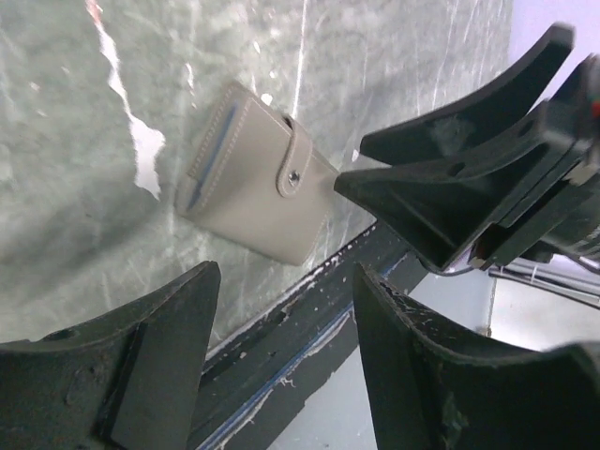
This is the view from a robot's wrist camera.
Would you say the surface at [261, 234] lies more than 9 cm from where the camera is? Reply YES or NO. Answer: YES
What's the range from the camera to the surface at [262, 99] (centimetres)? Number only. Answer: 21.9
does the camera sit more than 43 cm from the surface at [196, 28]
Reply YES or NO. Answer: NO
